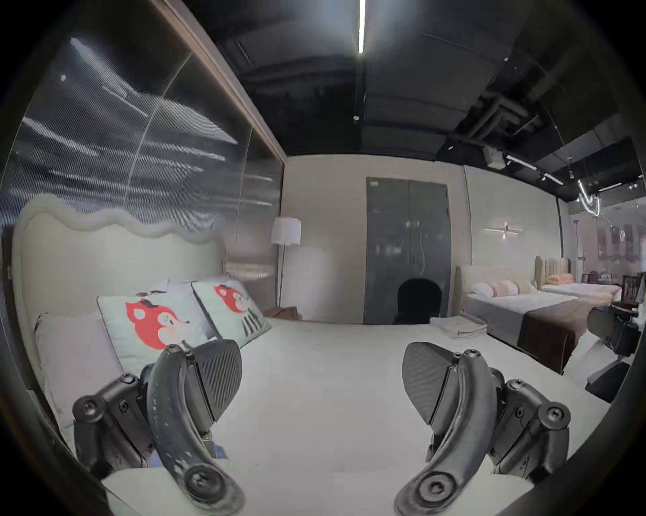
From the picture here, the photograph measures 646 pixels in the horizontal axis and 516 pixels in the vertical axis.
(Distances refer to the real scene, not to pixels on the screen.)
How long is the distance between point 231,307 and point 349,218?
2326 millimetres

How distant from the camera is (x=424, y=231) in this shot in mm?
2752

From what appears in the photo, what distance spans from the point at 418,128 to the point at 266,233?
8.460 feet

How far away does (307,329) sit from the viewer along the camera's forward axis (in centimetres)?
118.4

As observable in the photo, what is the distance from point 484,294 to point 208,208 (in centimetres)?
342.1

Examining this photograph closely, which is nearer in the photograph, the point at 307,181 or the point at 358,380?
the point at 358,380

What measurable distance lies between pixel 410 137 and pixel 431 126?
1.322 ft

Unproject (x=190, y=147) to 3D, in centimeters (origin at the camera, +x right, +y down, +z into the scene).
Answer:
(-96.0, -79.3, 100.8)

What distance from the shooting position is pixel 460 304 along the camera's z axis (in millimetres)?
2447

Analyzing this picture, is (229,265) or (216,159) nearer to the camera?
(216,159)

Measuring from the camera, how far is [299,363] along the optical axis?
0.74 meters

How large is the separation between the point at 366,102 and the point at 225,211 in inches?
77.04

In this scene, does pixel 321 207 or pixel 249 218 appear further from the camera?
pixel 321 207

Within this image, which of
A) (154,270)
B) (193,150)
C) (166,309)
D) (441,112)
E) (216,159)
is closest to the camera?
(166,309)

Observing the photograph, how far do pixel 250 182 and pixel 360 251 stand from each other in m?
1.81

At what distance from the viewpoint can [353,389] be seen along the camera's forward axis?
558 mm

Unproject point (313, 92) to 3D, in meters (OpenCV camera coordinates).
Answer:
(-0.162, -2.752, 2.395)

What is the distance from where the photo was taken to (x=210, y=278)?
1177mm

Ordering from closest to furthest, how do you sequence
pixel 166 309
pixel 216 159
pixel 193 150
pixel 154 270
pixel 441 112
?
1. pixel 166 309
2. pixel 154 270
3. pixel 193 150
4. pixel 216 159
5. pixel 441 112

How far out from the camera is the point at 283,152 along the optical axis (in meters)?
2.80

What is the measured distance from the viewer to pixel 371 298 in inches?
111.57

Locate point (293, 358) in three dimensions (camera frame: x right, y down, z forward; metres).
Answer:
(-0.135, 0.459, 0.787)

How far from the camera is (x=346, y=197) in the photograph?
2902 millimetres
